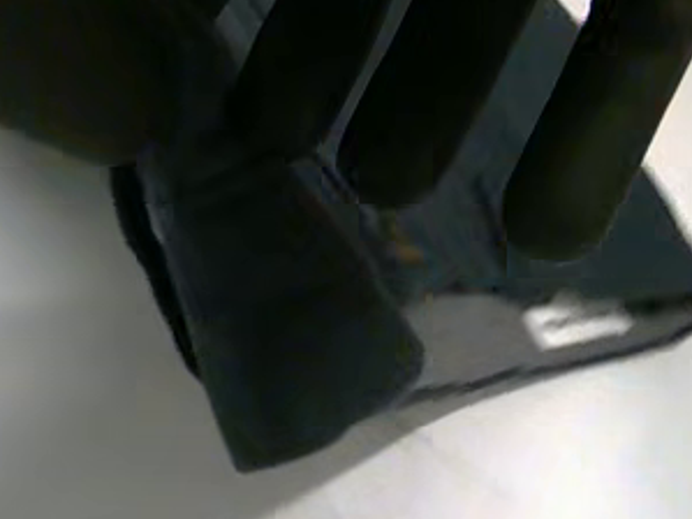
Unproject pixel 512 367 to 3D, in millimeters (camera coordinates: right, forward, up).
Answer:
(63, 354, -41)

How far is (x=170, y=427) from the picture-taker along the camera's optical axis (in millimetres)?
250

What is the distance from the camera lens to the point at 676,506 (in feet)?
1.244

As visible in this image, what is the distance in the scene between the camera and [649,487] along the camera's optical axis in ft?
1.225

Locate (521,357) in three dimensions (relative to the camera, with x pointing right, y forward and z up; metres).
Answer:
(0.067, 0.358, -0.038)

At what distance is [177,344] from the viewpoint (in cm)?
26.5

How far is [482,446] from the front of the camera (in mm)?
325

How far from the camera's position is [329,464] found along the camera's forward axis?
27.9cm

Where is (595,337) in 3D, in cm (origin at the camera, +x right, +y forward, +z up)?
(10.4, 39.3, -3.2)

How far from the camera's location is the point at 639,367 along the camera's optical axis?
0.415 meters

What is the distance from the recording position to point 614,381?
397mm

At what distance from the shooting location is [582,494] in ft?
1.132
